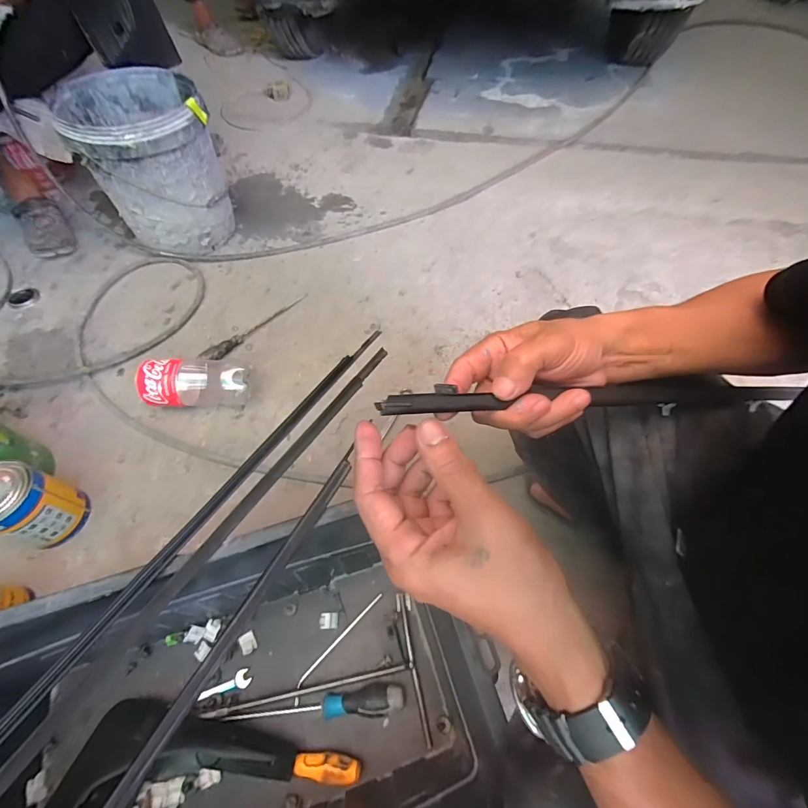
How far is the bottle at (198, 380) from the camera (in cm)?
77.0
